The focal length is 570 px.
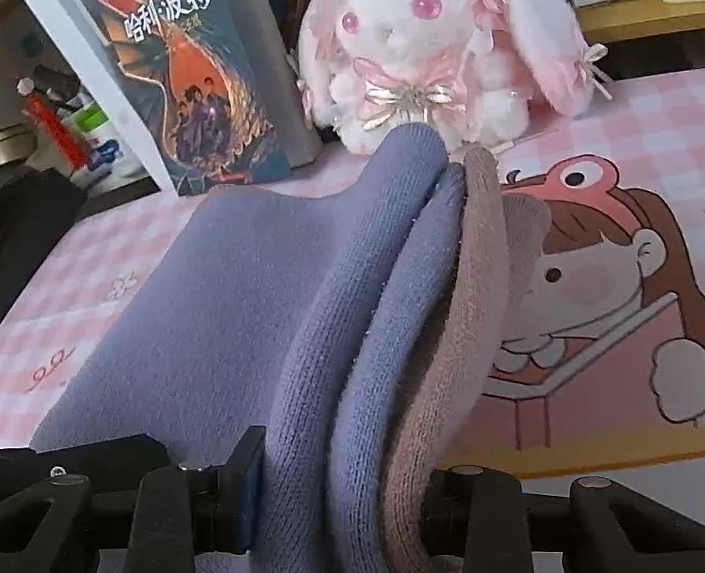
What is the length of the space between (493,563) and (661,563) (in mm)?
22

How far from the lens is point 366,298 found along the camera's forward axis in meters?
0.128

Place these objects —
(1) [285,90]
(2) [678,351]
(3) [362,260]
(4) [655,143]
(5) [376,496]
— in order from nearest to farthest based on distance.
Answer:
(5) [376,496] < (3) [362,260] < (2) [678,351] < (4) [655,143] < (1) [285,90]

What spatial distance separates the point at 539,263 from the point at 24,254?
60.1 cm

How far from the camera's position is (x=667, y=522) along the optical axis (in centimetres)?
7.2

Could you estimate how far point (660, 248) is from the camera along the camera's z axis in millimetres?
288

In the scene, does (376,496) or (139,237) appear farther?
(139,237)

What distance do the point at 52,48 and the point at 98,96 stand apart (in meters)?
0.447

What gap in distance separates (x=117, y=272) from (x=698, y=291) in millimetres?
493

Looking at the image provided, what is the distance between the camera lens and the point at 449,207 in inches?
5.28

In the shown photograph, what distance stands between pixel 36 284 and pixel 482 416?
564mm

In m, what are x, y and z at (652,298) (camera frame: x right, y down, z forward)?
(0.153, 0.005, 0.269)

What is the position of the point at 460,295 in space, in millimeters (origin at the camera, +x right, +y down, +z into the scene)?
(23, 2, 122)

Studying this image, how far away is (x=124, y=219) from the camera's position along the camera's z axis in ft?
2.054

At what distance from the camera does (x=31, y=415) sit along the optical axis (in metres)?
0.431

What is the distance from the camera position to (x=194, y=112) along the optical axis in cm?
51.0

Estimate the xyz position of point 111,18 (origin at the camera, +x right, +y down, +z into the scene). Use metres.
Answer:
(-0.233, -0.265, 0.492)

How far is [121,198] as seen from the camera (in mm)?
705

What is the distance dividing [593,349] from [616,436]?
0.050 meters

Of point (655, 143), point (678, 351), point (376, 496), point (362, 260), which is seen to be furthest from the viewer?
point (655, 143)

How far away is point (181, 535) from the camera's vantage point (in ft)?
0.234

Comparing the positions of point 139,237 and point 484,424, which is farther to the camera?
point 139,237

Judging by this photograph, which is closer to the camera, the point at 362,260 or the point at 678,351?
the point at 362,260
